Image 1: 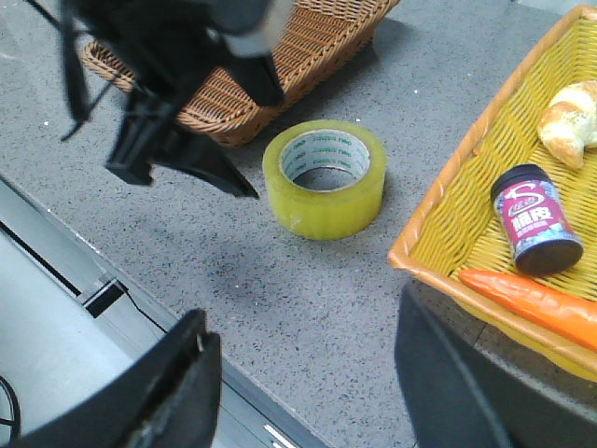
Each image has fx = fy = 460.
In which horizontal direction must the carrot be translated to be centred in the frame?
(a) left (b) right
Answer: (a)
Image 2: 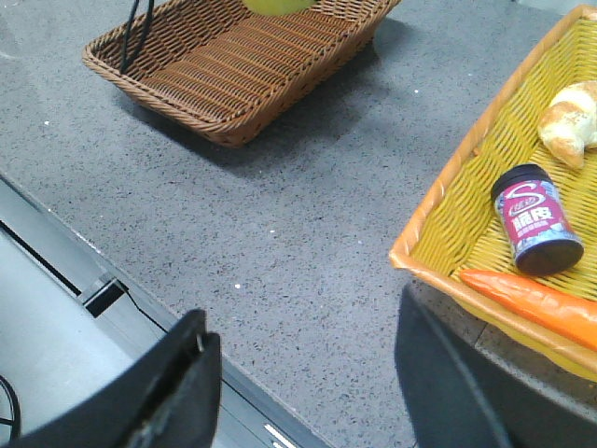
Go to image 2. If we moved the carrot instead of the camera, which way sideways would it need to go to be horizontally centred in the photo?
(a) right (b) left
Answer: (b)
